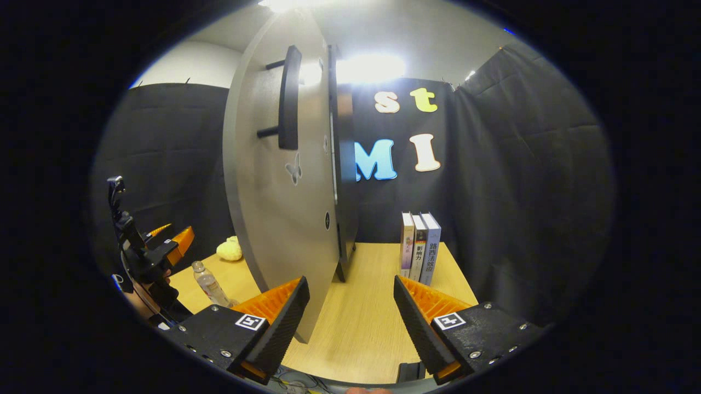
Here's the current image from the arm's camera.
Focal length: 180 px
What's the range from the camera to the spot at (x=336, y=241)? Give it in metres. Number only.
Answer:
0.49
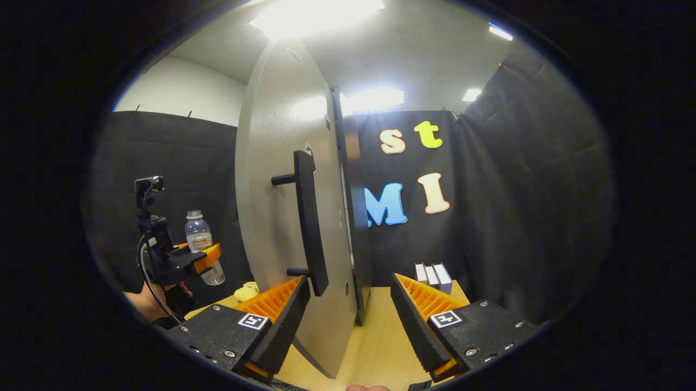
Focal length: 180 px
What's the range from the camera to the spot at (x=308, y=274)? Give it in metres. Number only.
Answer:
0.14
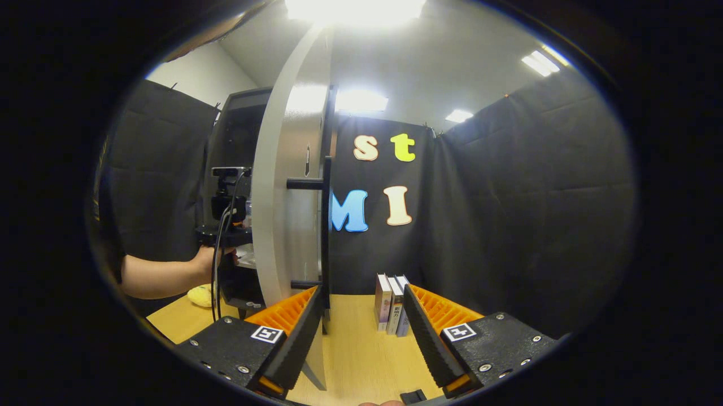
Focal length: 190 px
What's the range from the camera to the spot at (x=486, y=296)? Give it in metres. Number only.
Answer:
0.64
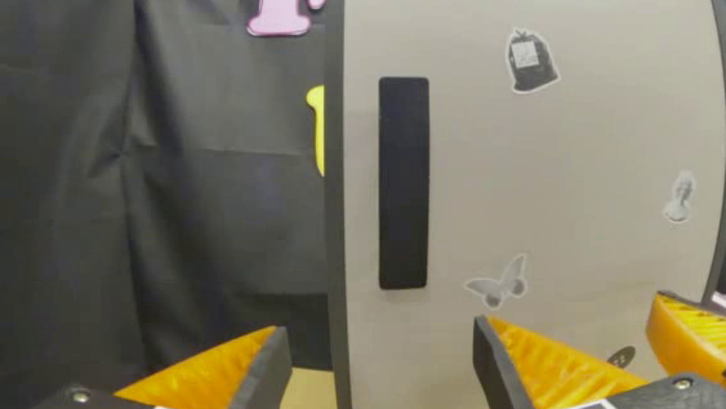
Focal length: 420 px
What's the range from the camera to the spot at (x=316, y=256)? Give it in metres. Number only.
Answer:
0.95
